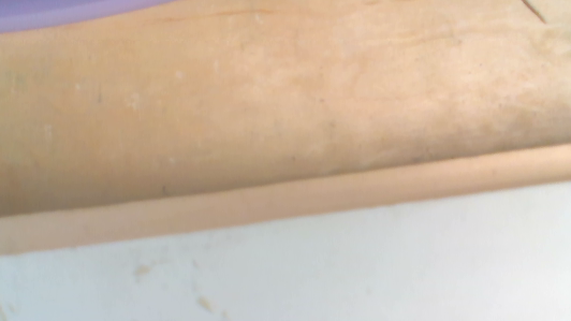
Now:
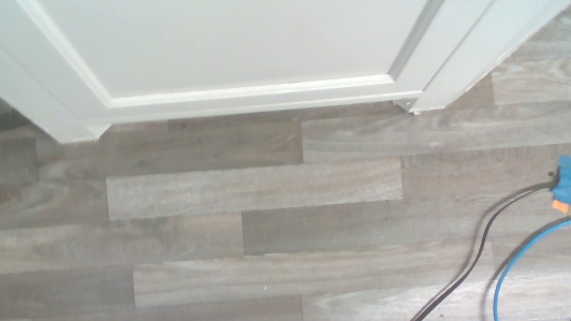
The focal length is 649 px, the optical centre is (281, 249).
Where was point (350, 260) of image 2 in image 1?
out of view
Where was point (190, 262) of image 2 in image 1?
out of view
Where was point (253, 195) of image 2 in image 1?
out of view
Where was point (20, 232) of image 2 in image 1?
out of view
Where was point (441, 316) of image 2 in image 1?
out of view
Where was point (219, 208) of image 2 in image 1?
out of view
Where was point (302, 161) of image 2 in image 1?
out of view
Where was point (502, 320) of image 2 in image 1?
out of view
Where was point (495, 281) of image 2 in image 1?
out of view
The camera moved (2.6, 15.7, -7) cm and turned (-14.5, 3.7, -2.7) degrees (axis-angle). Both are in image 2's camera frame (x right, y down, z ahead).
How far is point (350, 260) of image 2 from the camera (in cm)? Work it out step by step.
Match in image 1: out of view, so can't triangulate
Depth ≈ 100.1 cm
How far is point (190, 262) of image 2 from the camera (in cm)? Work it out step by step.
Match in image 1: out of view, so can't triangulate
Depth ≈ 99.1 cm
